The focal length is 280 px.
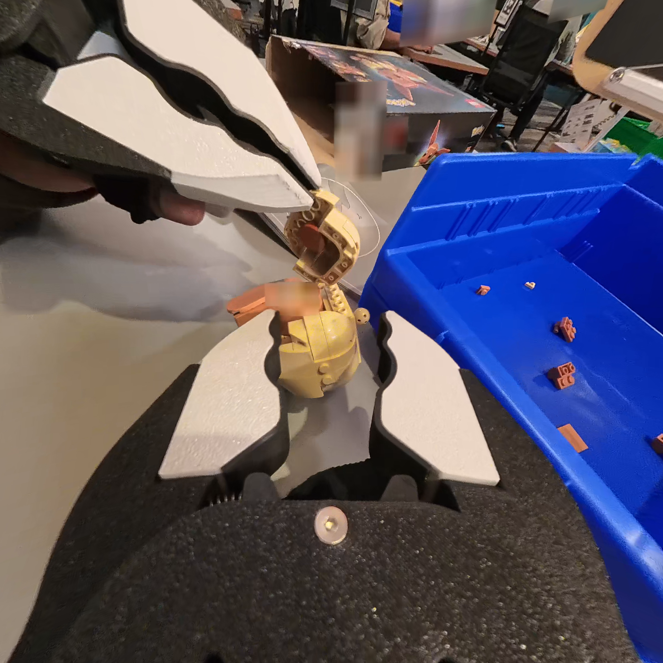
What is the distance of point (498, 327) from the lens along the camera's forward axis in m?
0.226

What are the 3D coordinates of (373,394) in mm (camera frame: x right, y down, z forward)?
(30, 45, 199)

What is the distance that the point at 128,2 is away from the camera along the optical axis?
9.6cm

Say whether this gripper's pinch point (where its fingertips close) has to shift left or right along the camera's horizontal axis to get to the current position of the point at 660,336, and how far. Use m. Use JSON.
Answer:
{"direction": "right", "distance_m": 0.318}

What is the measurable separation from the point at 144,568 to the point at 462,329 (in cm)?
14.6

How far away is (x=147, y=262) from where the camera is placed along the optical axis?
223 mm

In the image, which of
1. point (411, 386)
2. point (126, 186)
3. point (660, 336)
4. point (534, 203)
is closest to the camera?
point (411, 386)

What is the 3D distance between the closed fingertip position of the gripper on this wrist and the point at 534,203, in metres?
0.189

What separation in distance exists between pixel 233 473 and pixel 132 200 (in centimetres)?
12.7

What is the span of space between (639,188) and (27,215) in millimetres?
531

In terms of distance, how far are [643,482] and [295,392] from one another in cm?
22.2

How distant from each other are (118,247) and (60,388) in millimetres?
122

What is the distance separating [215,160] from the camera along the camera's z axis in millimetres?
105

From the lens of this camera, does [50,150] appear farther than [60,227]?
No

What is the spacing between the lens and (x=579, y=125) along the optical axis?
9.869 feet

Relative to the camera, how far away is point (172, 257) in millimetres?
231

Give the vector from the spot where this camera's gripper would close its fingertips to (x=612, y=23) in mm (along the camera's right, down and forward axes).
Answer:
(323, -346, 176)

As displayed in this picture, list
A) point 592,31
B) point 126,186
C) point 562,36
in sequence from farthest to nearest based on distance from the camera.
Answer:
point 562,36 → point 592,31 → point 126,186

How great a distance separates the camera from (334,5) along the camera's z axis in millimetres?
1419

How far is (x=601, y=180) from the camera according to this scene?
239 mm

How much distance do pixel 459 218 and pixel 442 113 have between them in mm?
330

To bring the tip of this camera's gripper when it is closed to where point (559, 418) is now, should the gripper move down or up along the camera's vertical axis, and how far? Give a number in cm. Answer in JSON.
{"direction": "down", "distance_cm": 6.7}

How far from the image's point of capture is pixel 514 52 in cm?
278.0

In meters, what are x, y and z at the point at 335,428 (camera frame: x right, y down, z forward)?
(0.002, 0.062, 0.179)

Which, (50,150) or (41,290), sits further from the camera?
(41,290)

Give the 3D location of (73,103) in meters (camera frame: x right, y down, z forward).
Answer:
(-0.085, -0.075, 0.092)
